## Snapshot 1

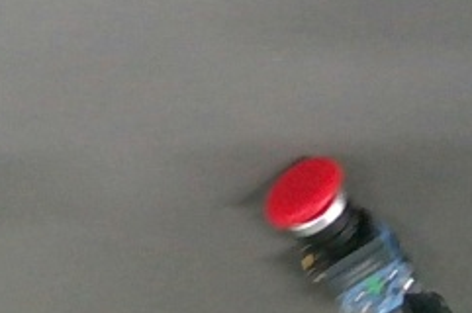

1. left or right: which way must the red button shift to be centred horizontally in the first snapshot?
left
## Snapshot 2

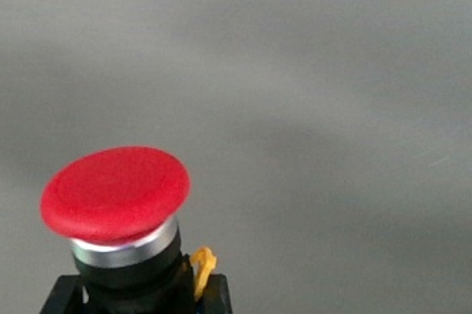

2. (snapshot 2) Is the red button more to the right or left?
left
